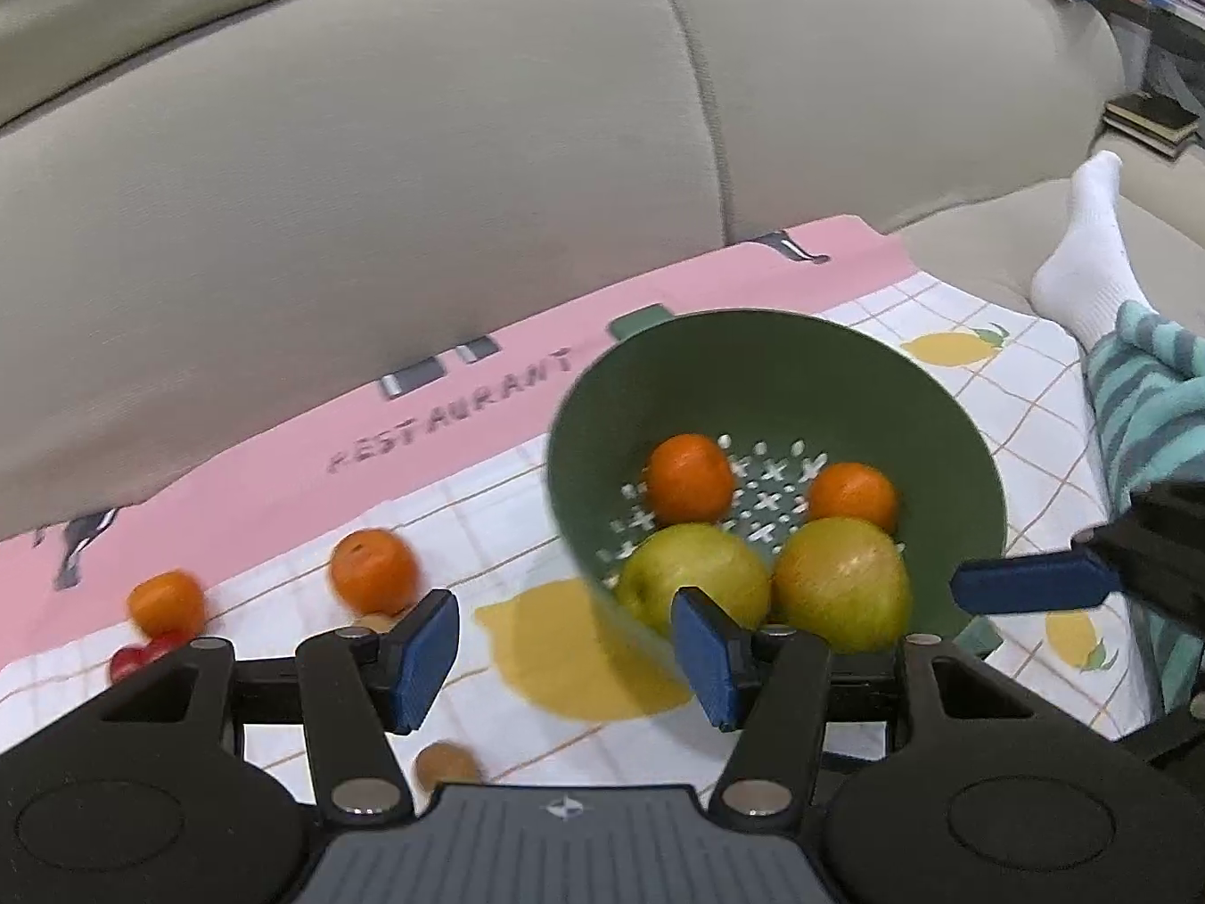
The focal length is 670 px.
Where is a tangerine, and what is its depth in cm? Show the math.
Pixel: (686, 474)
Edges: (646, 481), (734, 476)
Apparent size = √((734 − 646)² + (481 − 476)²) = 88 px
Actual size ≈ 4.3 cm
Depth = focal length × actual size / apparent size = 670 × 4.3 / 88 = 32.7 cm
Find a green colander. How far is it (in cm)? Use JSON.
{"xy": [795, 394], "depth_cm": 33.6}
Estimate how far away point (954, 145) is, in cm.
58.5
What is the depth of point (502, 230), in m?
0.448
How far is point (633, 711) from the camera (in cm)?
26.5
